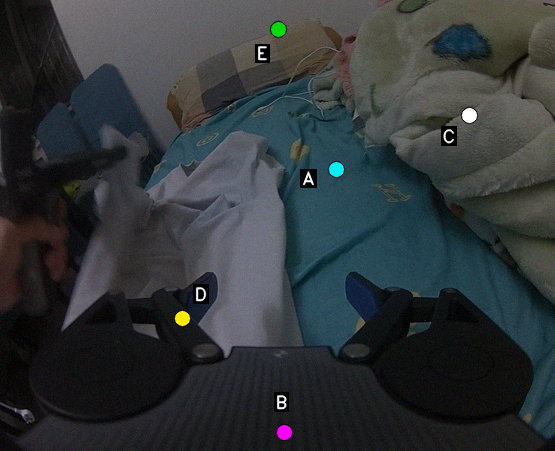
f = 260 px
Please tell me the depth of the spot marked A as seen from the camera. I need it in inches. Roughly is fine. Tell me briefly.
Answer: Estimated at 15 inches.
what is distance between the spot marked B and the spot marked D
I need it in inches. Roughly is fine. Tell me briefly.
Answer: Somewhere around 2 inches.
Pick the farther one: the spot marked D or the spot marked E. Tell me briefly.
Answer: The spot marked E is further away.
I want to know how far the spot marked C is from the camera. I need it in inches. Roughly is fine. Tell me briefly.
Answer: Approximately 5 inches.
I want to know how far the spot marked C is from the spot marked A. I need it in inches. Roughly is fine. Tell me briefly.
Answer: That's roughly 10 inches.
